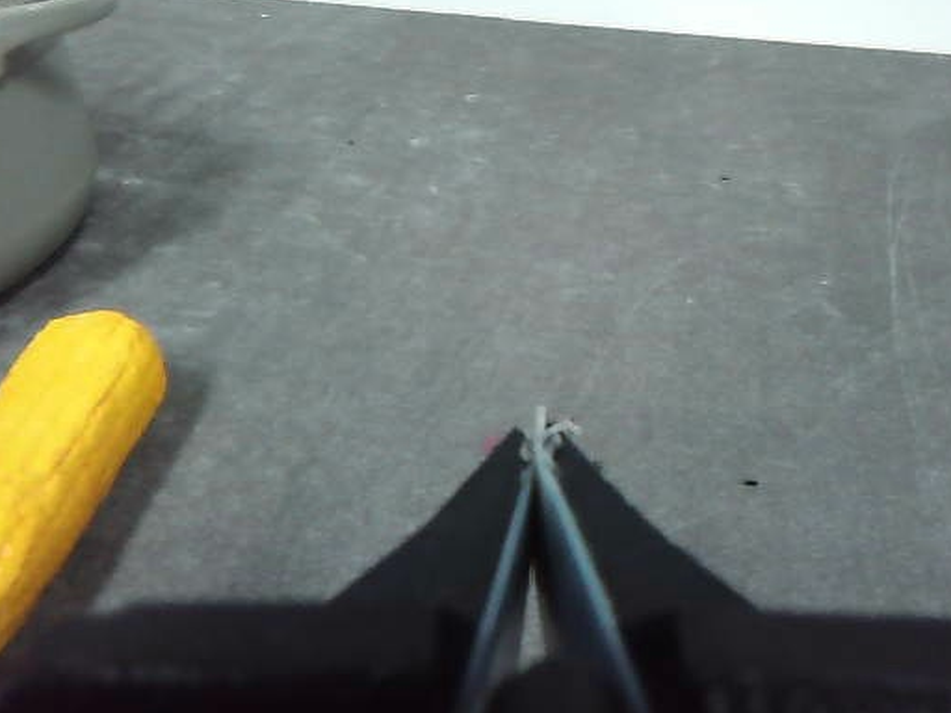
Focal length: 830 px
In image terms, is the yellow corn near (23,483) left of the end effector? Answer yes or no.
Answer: Yes
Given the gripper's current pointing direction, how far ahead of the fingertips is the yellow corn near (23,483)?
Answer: About 9.1cm along the axis.
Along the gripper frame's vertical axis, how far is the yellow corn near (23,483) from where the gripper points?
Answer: Move the gripper 6.2cm down.
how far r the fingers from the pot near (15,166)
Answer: 29.3cm away.
